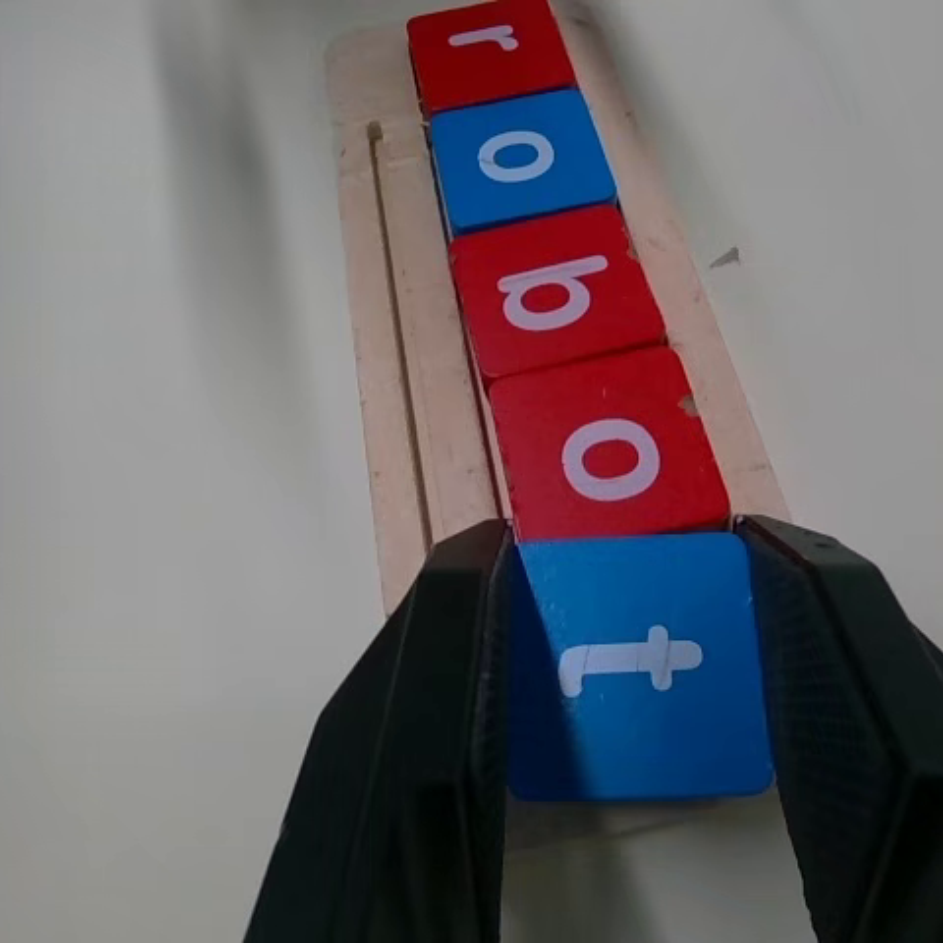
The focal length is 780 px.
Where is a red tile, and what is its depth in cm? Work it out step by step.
Location: (608, 456)
Opposite edges: (508, 471), (704, 433)
Size in the image = sqrt((704 - 508)^2 + (471 - 433)^2) = 200 px
Real size: about 2.8 cm
Distance = focal length * real size / size in the image = 780 * 2.8 / 200 = 10.9 cm
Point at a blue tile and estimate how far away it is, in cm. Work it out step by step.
Location: (633, 639)
Opposite edges: (630, 538), (641, 797)
Size in the image = sqrt((641 - 630)^2 + (797 - 538)^2) = 259 px
Real size: about 3.0 cm
Distance = focal length * real size / size in the image = 780 * 3.0 / 259 = 9.0 cm
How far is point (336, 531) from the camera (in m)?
0.122
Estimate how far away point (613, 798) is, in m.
0.085
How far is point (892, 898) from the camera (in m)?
0.064
